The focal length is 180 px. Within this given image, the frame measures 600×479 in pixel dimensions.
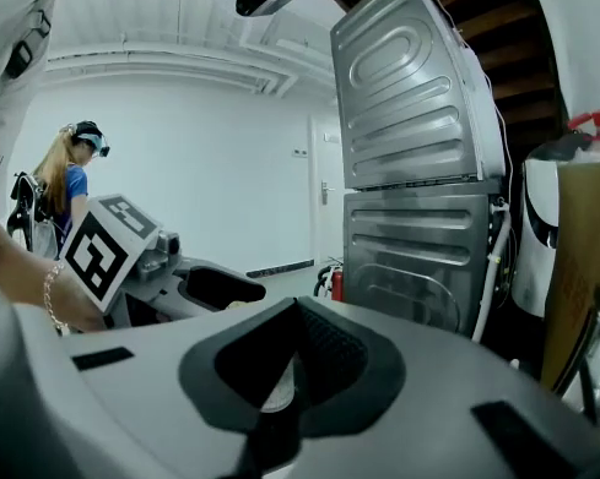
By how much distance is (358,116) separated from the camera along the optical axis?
575 millimetres

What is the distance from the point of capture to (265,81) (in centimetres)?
159.6

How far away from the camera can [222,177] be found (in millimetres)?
1745

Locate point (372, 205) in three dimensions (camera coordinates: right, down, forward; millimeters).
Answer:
(250, -114, 610)

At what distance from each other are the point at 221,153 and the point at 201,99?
640mm

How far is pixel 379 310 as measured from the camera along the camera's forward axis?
2.098 feet

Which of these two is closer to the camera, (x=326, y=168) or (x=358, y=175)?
(x=358, y=175)

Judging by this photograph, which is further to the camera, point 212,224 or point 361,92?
point 212,224

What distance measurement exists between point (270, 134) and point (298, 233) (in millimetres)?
1239

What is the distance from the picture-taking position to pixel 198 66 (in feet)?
3.92

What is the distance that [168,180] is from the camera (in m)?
1.50

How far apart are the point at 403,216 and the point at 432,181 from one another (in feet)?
0.44

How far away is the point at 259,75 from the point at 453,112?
6.332 feet

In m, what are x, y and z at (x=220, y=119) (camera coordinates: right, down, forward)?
(-0.847, -1.238, 1.605)

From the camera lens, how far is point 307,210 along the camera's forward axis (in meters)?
2.30

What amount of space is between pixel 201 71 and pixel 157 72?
0.45 metres

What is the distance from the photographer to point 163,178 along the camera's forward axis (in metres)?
1.47

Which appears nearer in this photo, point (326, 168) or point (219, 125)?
point (219, 125)

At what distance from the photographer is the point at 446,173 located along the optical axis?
386mm

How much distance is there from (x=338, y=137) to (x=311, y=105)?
0.59 meters

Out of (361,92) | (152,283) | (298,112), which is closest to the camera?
(152,283)

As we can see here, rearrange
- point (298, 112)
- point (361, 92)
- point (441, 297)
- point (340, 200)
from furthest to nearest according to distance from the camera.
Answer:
point (340, 200)
point (298, 112)
point (361, 92)
point (441, 297)

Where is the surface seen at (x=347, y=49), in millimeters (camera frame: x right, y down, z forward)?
(204, -767, 515)
